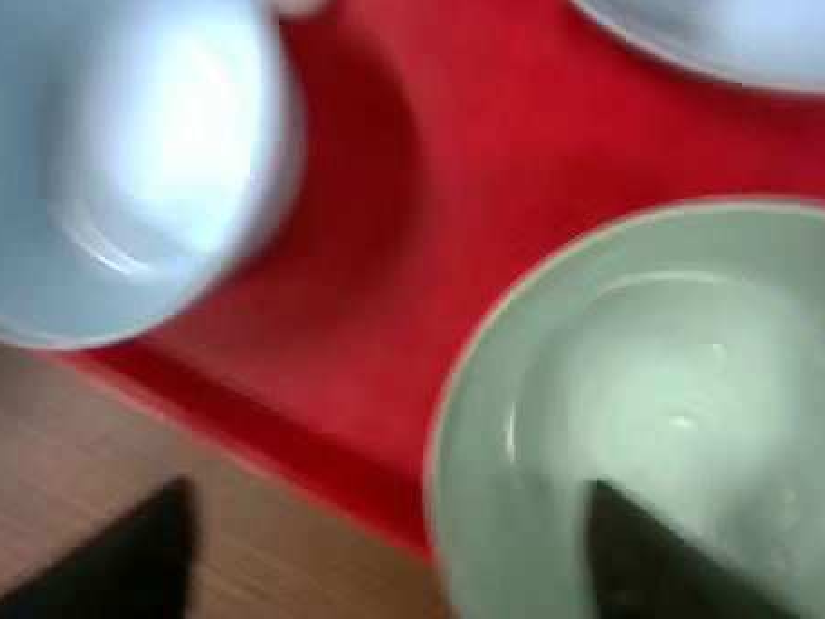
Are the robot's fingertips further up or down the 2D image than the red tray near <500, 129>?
Down
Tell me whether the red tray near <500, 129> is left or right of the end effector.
Right
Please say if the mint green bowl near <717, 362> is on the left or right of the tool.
Right
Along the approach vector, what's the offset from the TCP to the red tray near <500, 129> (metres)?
Approx. 0.091 metres
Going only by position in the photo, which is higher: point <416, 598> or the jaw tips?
The jaw tips
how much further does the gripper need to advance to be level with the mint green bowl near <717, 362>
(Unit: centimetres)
Approx. 5.7 centimetres
